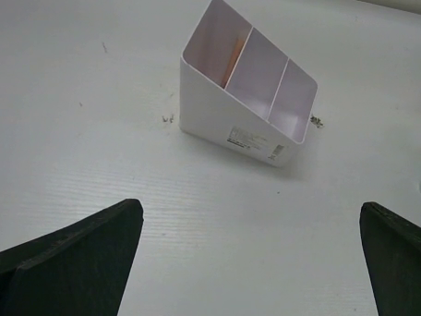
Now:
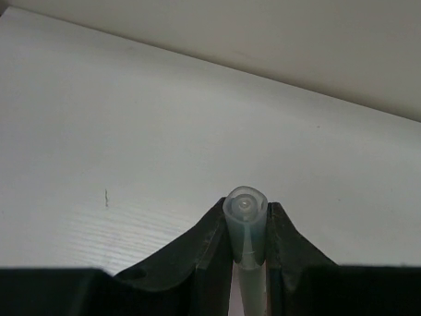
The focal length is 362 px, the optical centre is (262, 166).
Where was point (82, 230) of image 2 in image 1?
[93, 67]
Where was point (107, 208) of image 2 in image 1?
[107, 52]
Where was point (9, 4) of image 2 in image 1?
out of view
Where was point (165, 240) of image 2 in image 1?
[153, 69]
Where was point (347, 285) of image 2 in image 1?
on the gripper
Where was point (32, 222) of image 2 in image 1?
[55, 64]
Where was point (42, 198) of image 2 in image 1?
[57, 49]
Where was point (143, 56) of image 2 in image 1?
out of view
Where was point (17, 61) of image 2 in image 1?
out of view
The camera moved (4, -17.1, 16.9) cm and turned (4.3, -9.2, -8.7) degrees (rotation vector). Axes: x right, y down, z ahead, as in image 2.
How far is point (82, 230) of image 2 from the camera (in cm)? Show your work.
Same point in image 1: (93, 67)
Lens distortion: small
Corrected for the turn = (93, 67) rotated by (-4.3, 9.2, 8.7) degrees = (175, 82)
Disparity in y = 82 - 230 = -148 px
Pixels from centre = 82 - 166 = -84 px
Depth = (focal length · move down - pixels from centre · move ahead) / disparity = (362 · (-17.1) - (-84) · 16.9) / (-148) = (-6190.2 - (-1419.6)) / (-148) = -4770.6 / (-148) = 32.2 cm
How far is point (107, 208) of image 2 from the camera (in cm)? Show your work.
Same point in image 1: (107, 52)
Lens distortion: small
Corrected for the turn = (107, 52) rotated by (-4.3, 9.2, 8.7) degrees = (190, 70)
Disparity in y = 70 - 208 = -138 px
Pixels from centre = 70 - 166 = -96 px
Depth = (focal length · move down - pixels from centre · move ahead) / disparity = (362 · (-17.1) - (-96) · 16.9) / (-138) = (-6190.2 - (-1622.4)) / (-138) = -4567.8 / (-138) = 33.1 cm
